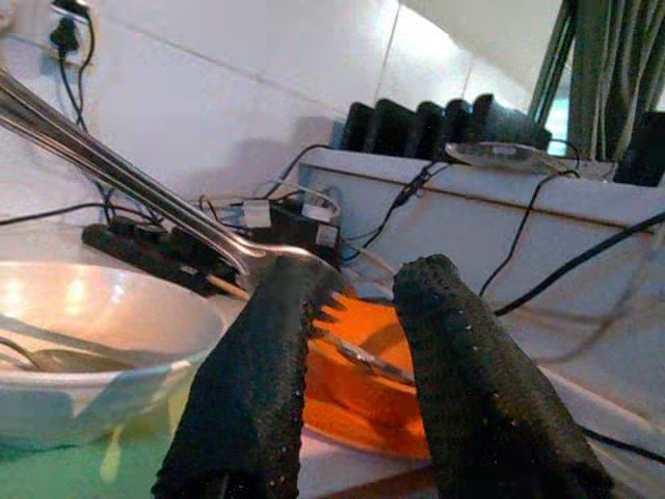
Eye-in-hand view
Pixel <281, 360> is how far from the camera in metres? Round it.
Roughly 0.06 metres

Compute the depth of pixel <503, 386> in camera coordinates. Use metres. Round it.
Roughly 0.06 metres

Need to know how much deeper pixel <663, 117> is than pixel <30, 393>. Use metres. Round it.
Roughly 0.28 metres

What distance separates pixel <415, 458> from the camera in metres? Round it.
Roughly 0.29 metres

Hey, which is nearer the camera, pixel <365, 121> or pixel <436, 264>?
Pixel <436, 264>

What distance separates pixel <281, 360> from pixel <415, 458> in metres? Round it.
Roughly 0.27 metres

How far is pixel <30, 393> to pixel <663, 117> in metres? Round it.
Roughly 0.58 metres

